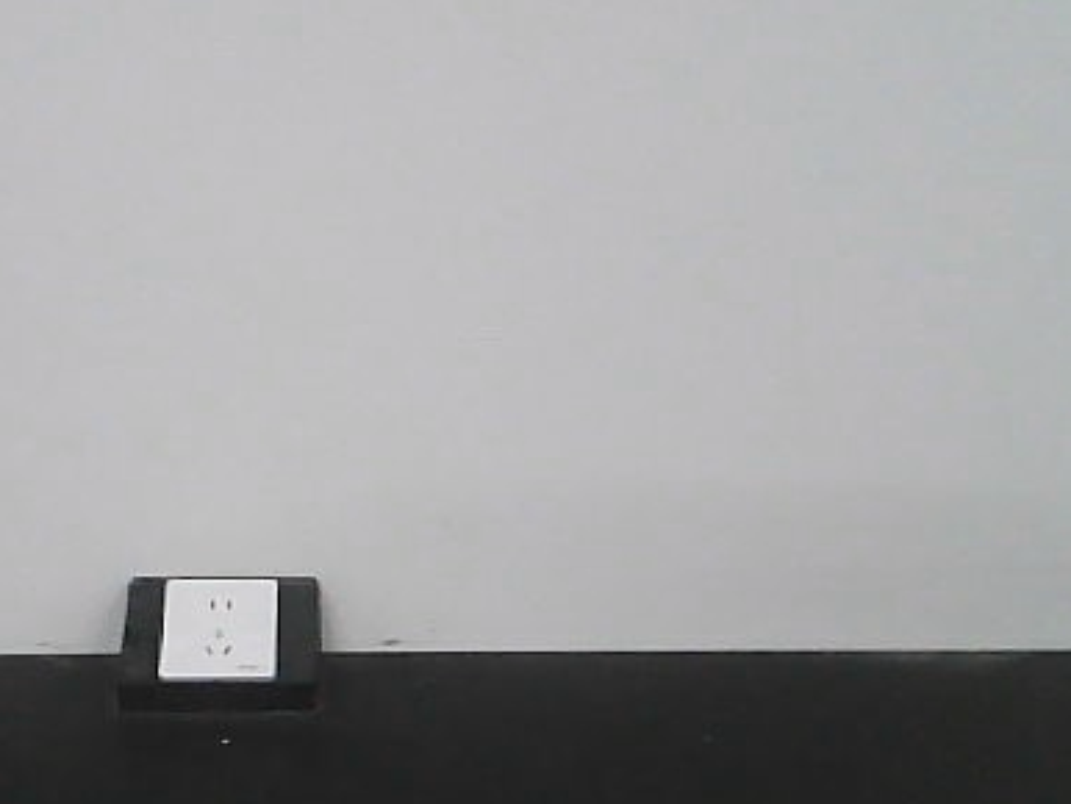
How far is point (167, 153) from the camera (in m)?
0.935
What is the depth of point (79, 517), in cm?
104.0
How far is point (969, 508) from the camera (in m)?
1.063
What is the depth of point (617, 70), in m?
0.919
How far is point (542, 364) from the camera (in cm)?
100.0
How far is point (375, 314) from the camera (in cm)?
98.6
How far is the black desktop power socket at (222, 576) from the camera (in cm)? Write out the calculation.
Real size ≈ 14.9 cm
Edge pixels: (126, 580), (317, 572)
Size in pixels = √((317 - 126)² + (580 - 572)²) = 191 px
Focal length ≈ 1370 px
Depth = focal length · real size / size in pixels = 1370 · 14.9 / 191 = 106.9 cm
